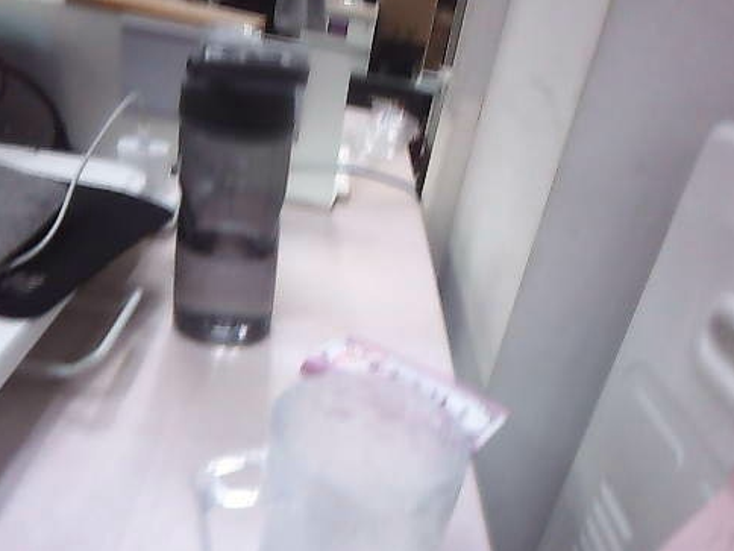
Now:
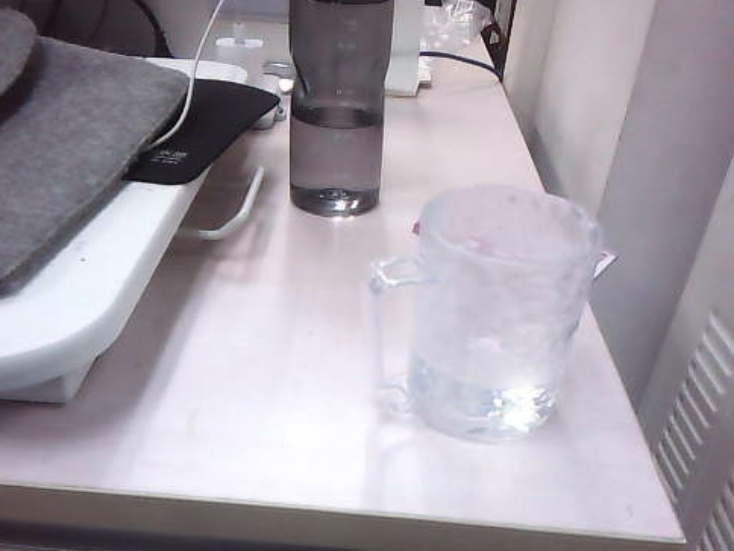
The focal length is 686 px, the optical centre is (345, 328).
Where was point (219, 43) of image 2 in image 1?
[120, 144]
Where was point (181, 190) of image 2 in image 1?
[23, 328]
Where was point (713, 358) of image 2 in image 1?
[604, 531]
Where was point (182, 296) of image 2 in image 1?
[15, 445]
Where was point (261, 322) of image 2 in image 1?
[102, 485]
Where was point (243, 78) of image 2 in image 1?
[140, 185]
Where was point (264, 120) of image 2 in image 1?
[161, 230]
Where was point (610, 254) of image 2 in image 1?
[503, 412]
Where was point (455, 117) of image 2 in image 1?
[367, 237]
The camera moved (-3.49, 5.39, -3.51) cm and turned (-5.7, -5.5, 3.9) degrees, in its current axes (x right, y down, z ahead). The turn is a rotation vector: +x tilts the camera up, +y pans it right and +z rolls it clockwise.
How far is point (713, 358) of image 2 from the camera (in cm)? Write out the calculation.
In image 1: (604, 531)
Lens distortion: small
With the camera's turn undone = (604, 531) rotated by (5.7, 5.5, -3.9) degrees = (687, 445)
Shift in y = 445 - 358 = 87 px
Pixels from centre = 445 - 328 = 117 px
Depth = (focal length * move down - pixels from centre * move ahead) / shift = (686 * 5.39 - 117 * (-3.51)) / 87 = (3697.54 - (-410.67)) / 87 = 4108.21 / 87 = 47.2 cm
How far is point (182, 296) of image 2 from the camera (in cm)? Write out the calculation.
In image 1: (15, 445)
Lens distortion: small
With the camera's turn undone = (15, 445) rotated by (5.7, 5.5, -3.9) degrees = (102, 391)
Shift in y = 391 - 296 = 95 px
Pixels from centre = 391 - 328 = 63 px
Depth = (focal length * move down - pixels from centre * move ahead) / shift = (686 * 5.39 - 63 * (-3.51)) / 95 = (3697.54 - (-221.13)) / 95 = 3918.67 / 95 = 41.2 cm
